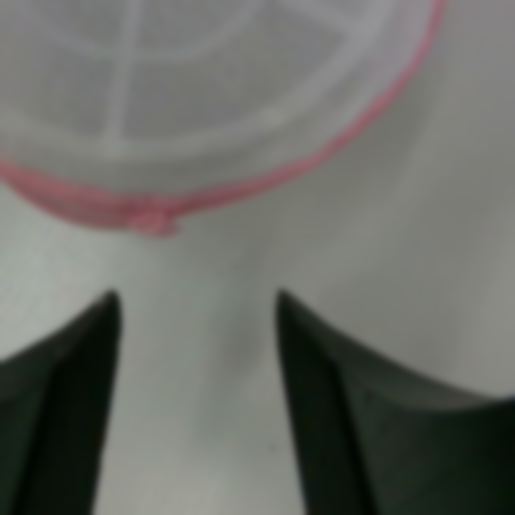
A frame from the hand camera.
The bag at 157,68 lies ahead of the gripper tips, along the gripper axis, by 2.6 cm.
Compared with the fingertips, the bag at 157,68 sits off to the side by 0.9 cm left.
